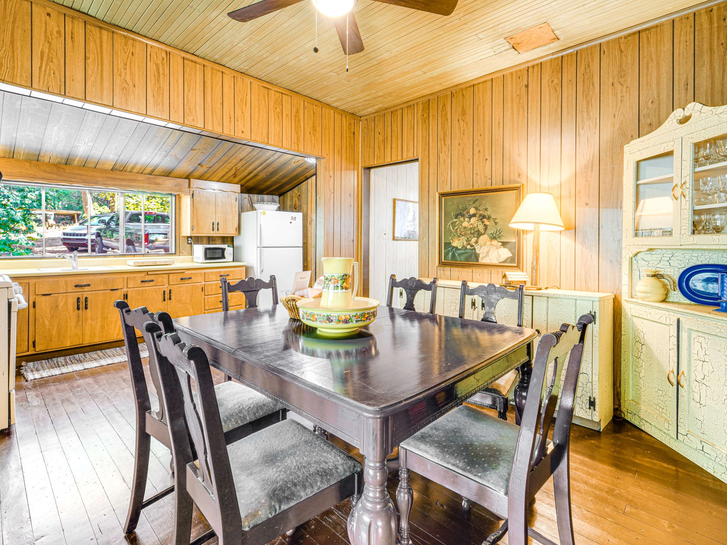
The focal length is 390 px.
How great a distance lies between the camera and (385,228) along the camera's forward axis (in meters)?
5.28

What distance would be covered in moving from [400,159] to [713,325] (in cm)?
311

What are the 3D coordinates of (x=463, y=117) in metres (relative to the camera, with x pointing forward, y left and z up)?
(3.73, -0.97, 1.49)

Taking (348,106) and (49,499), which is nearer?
(49,499)

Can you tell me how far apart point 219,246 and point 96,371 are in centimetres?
223

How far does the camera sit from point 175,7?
2.65 metres

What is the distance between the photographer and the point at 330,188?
4.45m

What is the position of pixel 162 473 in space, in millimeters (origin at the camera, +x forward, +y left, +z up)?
(2055, 1033, -1042)

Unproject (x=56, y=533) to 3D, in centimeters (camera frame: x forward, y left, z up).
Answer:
(163, 125, -106)

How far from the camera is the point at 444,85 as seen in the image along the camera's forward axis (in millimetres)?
3757

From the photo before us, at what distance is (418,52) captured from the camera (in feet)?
10.4

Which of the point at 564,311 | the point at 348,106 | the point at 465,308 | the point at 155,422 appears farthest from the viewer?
the point at 348,106

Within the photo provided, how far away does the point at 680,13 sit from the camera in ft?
8.22

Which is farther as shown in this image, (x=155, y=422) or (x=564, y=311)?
(x=564, y=311)

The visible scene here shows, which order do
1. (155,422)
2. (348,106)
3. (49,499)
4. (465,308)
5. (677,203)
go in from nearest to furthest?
(155,422)
(49,499)
(677,203)
(465,308)
(348,106)

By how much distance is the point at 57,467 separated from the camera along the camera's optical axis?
2.12 metres

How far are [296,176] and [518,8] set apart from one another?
3.96 m

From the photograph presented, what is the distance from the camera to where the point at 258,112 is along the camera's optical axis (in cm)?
376

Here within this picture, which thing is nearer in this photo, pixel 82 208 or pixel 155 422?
pixel 155 422

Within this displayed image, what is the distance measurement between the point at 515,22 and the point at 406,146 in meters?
1.68

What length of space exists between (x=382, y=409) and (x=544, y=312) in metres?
2.17

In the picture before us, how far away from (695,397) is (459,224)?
7.28 feet

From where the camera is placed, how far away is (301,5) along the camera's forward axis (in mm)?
2580
